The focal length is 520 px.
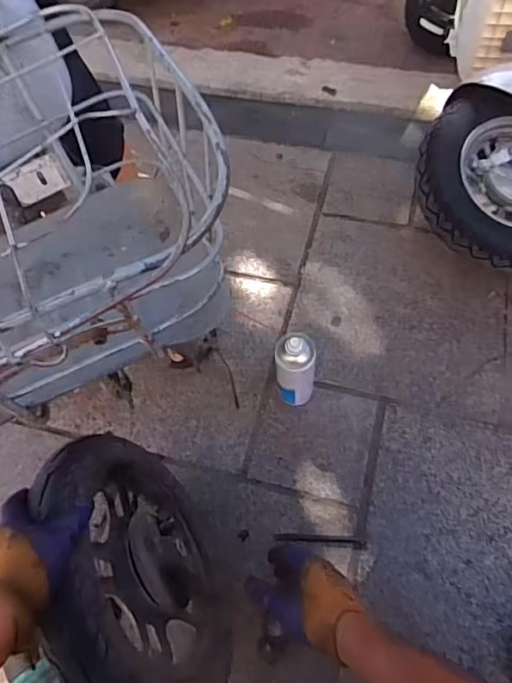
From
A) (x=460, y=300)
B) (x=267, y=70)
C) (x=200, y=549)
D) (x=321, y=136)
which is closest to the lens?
(x=200, y=549)

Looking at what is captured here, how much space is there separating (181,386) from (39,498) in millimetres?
446

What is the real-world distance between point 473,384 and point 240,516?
481 mm

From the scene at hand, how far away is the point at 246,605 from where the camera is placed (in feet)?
2.350

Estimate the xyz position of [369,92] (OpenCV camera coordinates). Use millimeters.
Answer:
(303, -661, 1371)

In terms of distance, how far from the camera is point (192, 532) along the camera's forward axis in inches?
30.43

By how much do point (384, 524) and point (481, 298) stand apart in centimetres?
49.3

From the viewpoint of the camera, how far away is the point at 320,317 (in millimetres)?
1029

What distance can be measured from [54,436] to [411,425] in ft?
2.136

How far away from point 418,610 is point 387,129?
1073 millimetres

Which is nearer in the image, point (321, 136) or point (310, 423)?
point (310, 423)

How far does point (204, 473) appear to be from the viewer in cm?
89.0

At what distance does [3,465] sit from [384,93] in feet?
4.122

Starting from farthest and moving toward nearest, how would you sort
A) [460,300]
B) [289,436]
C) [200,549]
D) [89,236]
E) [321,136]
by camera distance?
[321,136] → [460,300] → [289,436] → [200,549] → [89,236]

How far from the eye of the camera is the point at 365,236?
112.2 cm

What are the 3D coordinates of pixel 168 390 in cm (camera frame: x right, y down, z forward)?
(-16.5, 9.2, 97.6)

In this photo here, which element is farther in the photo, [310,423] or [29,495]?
[310,423]

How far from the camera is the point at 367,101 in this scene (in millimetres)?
1359

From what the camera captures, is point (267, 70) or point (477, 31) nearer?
point (477, 31)

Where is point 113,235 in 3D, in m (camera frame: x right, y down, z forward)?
(-0.143, -0.107, 0.519)

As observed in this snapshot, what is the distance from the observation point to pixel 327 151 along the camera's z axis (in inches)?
48.78

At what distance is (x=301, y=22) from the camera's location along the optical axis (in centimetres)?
152.4

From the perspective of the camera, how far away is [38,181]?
20.17 inches
